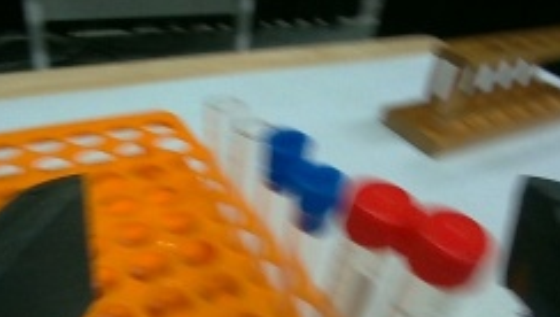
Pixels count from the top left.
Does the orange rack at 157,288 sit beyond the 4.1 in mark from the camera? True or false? True
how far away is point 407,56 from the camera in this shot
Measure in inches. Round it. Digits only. 25
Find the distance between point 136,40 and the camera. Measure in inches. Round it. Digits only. 85
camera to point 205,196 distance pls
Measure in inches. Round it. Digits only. 10
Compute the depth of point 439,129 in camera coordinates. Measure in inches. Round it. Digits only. 17
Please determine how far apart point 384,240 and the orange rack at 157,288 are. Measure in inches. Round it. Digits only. 4
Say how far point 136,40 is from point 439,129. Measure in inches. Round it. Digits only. 77
